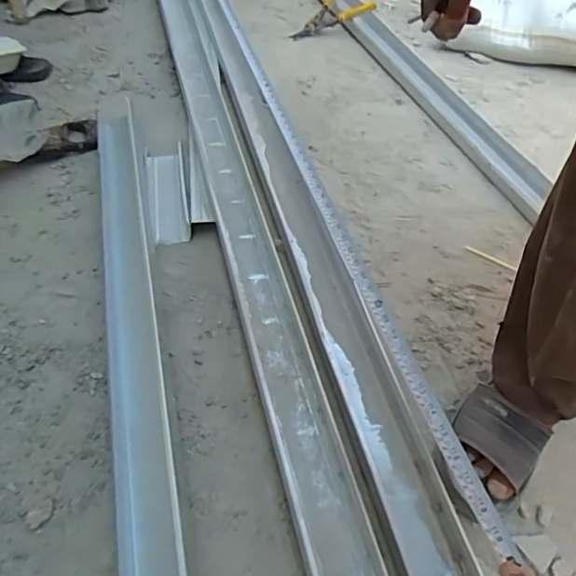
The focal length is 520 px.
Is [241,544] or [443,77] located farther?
[443,77]

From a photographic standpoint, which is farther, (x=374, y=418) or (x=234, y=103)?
(x=234, y=103)

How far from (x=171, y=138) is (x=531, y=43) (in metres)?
0.921

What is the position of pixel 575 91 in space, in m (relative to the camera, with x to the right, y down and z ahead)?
(0.686, -0.468, 1.238)

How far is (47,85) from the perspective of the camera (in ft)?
4.224

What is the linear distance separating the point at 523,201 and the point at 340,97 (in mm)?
503

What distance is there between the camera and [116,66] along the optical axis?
1364 millimetres

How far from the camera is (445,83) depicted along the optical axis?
4.171 feet

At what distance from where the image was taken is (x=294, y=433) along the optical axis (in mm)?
665

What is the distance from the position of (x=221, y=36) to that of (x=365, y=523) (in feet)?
4.144

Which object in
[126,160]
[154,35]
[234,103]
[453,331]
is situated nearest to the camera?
[453,331]

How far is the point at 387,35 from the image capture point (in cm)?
142.4

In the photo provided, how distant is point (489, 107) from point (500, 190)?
0.340m

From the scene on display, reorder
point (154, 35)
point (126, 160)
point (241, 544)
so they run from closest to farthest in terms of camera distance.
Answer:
point (241, 544) < point (126, 160) < point (154, 35)

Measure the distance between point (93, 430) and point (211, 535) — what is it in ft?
0.688

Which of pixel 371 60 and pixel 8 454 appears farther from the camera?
pixel 371 60

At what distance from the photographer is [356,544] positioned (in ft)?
1.903

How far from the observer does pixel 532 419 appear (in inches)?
25.28

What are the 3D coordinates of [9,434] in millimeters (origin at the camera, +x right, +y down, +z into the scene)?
(-366, 193, 683)

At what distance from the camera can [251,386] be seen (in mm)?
738

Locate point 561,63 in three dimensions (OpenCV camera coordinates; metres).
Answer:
(0.675, -0.553, 1.280)

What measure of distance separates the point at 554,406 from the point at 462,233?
40.1cm

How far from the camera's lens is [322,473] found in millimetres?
635
